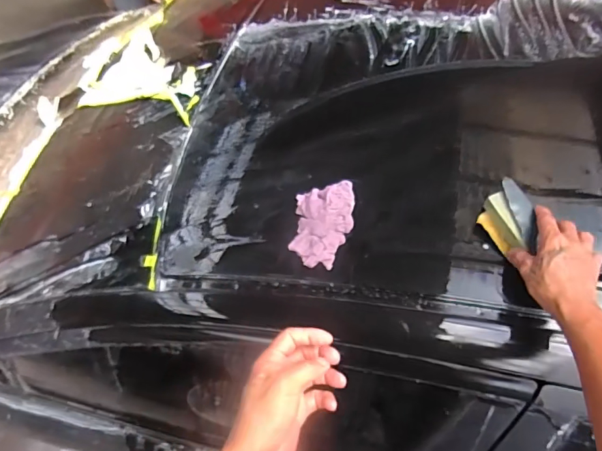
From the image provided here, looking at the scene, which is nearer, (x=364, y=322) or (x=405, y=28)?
(x=364, y=322)

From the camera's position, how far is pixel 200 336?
709mm

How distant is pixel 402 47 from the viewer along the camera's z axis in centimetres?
86.6

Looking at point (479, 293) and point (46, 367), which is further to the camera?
point (46, 367)

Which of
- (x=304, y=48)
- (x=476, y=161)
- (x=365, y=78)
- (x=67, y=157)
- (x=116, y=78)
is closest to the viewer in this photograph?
(x=365, y=78)

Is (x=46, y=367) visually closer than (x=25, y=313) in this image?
No

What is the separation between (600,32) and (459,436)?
0.793 meters

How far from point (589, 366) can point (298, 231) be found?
0.414 metres

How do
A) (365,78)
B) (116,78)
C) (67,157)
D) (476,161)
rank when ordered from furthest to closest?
1. (476,161)
2. (116,78)
3. (67,157)
4. (365,78)

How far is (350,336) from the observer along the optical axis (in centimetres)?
63.7

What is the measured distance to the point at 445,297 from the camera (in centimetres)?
61.0

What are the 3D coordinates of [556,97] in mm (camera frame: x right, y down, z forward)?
(1037, -521, 1706)

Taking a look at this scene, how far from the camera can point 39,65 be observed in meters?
1.574

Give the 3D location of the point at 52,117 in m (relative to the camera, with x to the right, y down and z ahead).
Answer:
(-0.683, -0.298, 1.234)

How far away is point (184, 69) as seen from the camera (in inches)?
39.51

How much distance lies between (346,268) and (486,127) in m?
1.534

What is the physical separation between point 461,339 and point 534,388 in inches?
4.17

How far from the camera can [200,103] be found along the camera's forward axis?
920mm

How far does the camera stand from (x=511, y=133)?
72.01 inches

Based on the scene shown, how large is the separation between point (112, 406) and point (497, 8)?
118.0cm

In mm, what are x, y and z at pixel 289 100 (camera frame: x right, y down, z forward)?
(-22, -243, 845)

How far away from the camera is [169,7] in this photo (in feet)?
4.719

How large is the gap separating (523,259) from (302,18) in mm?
741
